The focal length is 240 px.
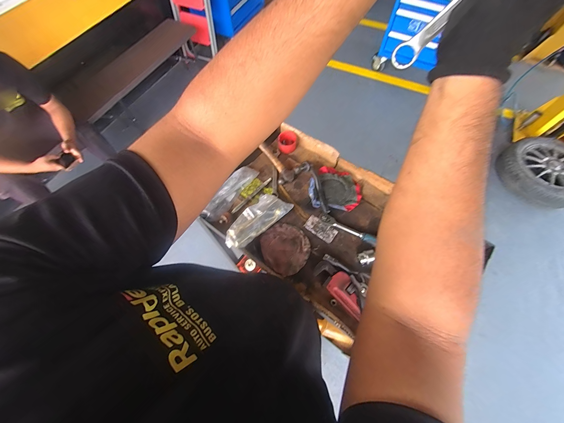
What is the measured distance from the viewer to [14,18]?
143.9 centimetres

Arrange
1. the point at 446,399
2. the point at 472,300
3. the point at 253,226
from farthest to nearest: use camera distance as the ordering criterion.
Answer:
1. the point at 253,226
2. the point at 472,300
3. the point at 446,399

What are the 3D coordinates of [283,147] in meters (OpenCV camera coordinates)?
(0.004, -0.232, 0.874)

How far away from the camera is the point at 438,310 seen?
20.9cm

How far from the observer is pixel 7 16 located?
141.2cm

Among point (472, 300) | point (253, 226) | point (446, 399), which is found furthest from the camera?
point (253, 226)

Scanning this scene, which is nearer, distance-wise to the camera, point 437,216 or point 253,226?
point 437,216

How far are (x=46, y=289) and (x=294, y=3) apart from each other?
0.28 m

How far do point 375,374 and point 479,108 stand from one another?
237 mm

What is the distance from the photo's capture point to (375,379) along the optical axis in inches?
7.89

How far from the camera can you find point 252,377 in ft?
0.74

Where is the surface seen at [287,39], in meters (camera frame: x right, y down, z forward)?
(0.005, -0.146, 0.205)

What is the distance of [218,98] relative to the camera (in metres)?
0.23

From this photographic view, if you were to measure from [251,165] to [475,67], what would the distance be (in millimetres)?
738

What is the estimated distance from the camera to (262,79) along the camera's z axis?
21.9 centimetres

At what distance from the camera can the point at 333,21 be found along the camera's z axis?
203 mm

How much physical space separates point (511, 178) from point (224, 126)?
232.1cm

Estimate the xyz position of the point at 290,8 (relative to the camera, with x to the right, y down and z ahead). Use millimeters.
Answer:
(7, -166, 197)

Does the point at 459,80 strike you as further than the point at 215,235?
No

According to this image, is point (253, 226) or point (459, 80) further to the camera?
point (253, 226)

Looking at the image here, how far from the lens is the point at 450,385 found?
18.9 cm

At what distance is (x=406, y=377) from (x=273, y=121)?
0.850ft
